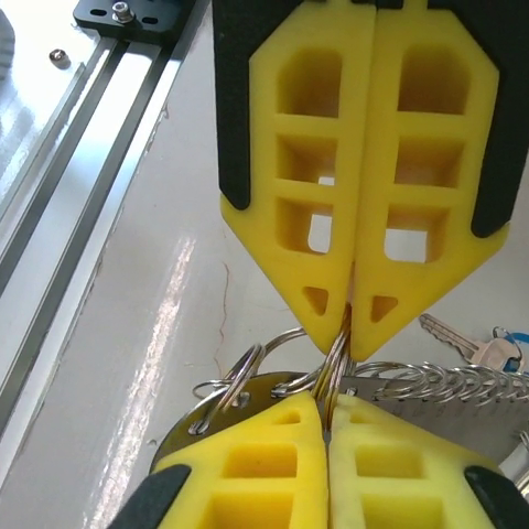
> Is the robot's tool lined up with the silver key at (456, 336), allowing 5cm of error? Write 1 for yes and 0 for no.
0
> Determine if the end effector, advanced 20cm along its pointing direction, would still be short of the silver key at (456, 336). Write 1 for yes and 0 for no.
0
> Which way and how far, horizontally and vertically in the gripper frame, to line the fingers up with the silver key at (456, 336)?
6.3cm to the right / 5.3cm down
